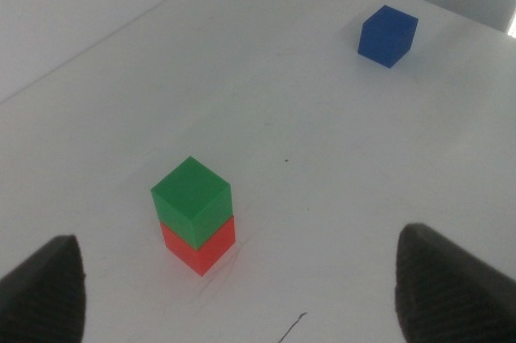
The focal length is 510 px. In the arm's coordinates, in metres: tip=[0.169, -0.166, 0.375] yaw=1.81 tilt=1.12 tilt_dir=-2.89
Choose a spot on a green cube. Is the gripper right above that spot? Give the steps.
Green cube: at (193, 199)
Spot straight below the gripper: below the image
Error right in the image ≈ -0.043 m
Error up in the image ≈ 0.207 m
Image right, in the arm's axes = (cos(yaw), sin(yaw)) = (cos(1.81), sin(1.81)) = (-0.237, 0.972)
Image up, in the arm's axes = (-sin(yaw), cos(yaw)) = (-0.972, -0.237)
Move = error right * image right + error up * image up = -0.043 * (-0.237, 0.972) + 0.207 * (-0.972, -0.237) = (-0.191, -0.091) m
New position = tip + move = (0.169, -0.166) + (-0.191, -0.091) = (-0.022, -0.257) m
Length of the move = sqrt((-0.191)^2 + (-0.091)^2) = 0.212 m
Lined up (within 0.02 m)? 0.212 >= 0.02, so no
